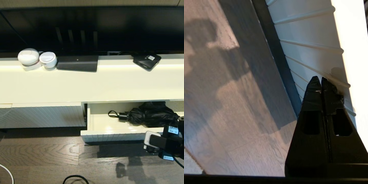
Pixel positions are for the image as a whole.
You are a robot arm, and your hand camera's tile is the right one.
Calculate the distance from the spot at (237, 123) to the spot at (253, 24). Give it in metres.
0.296 m
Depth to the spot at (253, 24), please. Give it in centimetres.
46.0 cm
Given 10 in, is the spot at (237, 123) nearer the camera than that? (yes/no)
no
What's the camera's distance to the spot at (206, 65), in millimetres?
470 mm
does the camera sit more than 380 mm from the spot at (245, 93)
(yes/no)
yes
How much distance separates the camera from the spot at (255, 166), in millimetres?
602 mm
